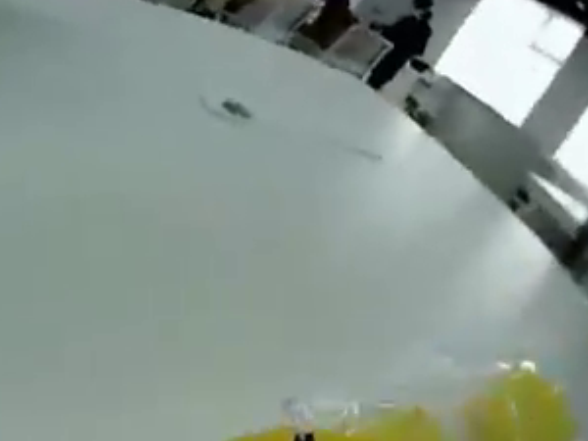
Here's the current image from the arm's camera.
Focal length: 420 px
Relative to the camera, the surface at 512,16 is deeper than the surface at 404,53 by 102.7 centimeters.
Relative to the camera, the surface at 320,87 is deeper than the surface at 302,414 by 64.8 centimeters.
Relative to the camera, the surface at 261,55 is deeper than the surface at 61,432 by 69.5 centimeters.
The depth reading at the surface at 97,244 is 21.9 centimeters.
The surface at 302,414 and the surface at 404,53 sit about 371.0 centimeters from each other.
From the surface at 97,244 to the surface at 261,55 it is 70.5 centimeters.
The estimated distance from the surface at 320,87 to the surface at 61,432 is 81.3 centimeters.
